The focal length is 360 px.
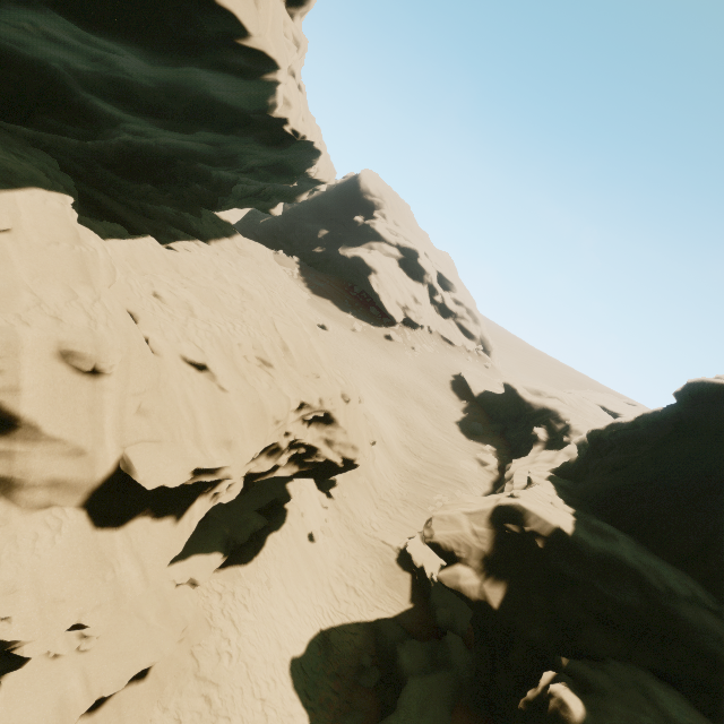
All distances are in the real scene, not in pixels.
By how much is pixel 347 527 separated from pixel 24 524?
14911mm

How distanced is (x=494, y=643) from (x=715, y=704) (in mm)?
5306

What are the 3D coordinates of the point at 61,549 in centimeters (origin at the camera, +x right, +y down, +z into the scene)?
(-508, 316, 612)

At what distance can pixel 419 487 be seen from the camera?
25172 mm

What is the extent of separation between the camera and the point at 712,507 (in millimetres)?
12781

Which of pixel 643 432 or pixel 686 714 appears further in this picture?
pixel 643 432

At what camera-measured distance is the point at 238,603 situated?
1202 centimetres

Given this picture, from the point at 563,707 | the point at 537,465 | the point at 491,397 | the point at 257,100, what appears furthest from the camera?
the point at 491,397

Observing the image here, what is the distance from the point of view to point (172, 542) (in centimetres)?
777

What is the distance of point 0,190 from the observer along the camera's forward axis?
773 centimetres

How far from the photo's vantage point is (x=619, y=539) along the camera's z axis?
1287 centimetres

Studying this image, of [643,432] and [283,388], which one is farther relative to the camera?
[643,432]

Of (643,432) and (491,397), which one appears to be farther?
(491,397)

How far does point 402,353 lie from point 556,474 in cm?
2838

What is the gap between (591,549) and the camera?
39.7ft

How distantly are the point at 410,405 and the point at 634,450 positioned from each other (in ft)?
70.3

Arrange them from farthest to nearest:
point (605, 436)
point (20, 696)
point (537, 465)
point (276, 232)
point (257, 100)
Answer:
point (276, 232), point (537, 465), point (605, 436), point (257, 100), point (20, 696)

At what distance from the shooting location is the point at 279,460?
11898 millimetres

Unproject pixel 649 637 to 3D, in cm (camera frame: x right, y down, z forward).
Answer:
(834, 798, 1049)

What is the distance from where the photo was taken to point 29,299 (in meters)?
6.76

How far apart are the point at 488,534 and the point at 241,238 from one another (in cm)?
2675

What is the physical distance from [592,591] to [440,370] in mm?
39058

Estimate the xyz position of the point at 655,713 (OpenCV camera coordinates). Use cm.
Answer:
(691, 826, 852)
